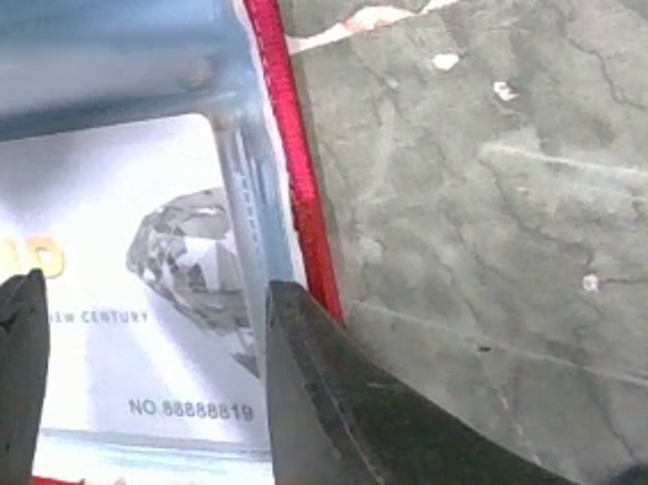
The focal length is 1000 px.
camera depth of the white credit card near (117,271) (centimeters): 16.4
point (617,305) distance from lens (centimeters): 14.2
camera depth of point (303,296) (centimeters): 13.3
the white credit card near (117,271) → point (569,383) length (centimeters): 7.2
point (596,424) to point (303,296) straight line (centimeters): 4.8
